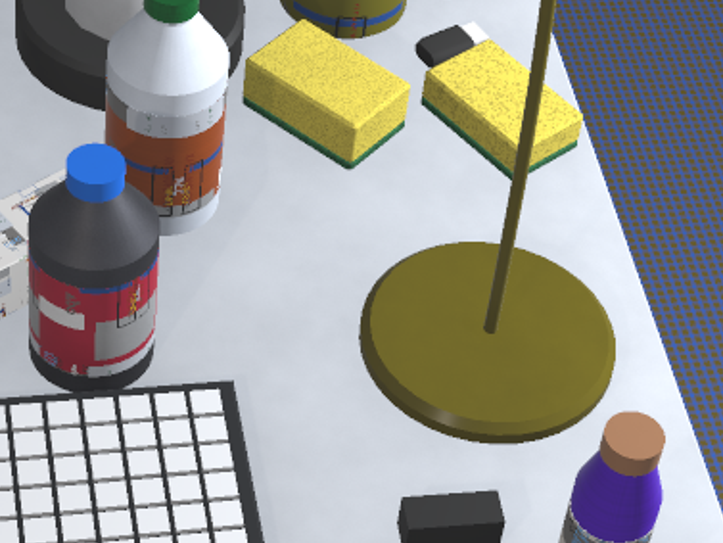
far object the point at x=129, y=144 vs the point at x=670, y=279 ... The point at x=670, y=279.
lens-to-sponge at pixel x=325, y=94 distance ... 141 centimetres.
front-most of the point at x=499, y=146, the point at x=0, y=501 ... The point at x=0, y=501.
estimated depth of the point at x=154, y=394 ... 127 centimetres.
